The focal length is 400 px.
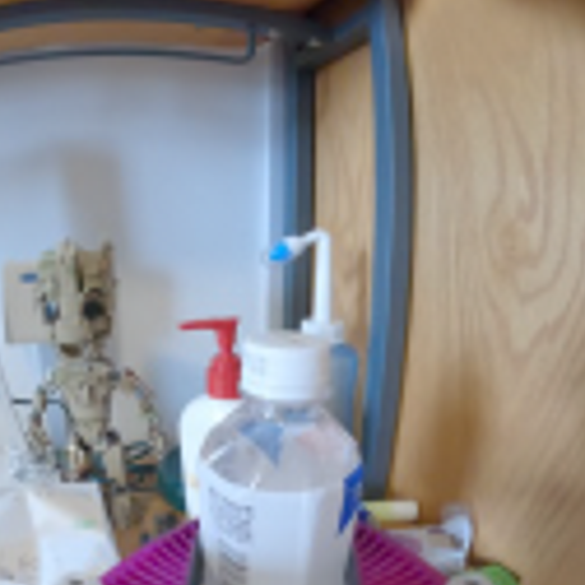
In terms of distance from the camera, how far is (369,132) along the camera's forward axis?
0.388m

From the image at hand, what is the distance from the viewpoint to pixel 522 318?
0.809 feet

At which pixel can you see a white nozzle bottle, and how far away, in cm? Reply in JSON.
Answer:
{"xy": [322, 290], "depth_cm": 35.6}

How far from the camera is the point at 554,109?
0.205 meters

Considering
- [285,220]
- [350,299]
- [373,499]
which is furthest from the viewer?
[285,220]

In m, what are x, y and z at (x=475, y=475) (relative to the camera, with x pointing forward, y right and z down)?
(0.273, 0.148, 0.138)

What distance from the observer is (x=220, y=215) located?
1.563 ft

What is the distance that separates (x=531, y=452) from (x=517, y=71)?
272mm

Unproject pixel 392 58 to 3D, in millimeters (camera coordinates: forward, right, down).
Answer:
(310, 90, -214)

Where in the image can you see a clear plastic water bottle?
(271, 531)

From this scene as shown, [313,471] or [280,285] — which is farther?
[280,285]

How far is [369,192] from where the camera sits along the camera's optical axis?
39.3 centimetres

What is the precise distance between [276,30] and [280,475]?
41.5 centimetres

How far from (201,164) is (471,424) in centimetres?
39.5

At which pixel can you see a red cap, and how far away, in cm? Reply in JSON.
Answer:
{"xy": [215, 364], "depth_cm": 25.6}

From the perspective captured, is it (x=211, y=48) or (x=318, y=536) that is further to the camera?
(x=211, y=48)

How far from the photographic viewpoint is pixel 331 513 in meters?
0.094

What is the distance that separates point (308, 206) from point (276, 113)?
12.9 centimetres

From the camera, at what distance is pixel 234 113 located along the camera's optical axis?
1.546ft

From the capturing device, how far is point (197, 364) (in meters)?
0.477
